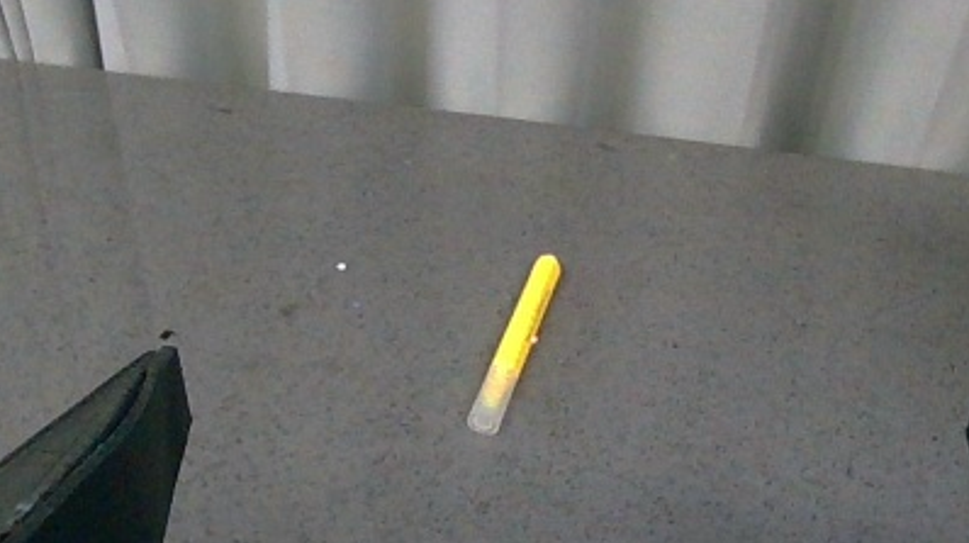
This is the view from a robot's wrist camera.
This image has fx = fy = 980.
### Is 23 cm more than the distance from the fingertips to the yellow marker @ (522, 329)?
No

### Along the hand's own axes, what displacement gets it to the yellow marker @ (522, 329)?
1.2 cm right, 24.4 cm down, 31.9 cm forward

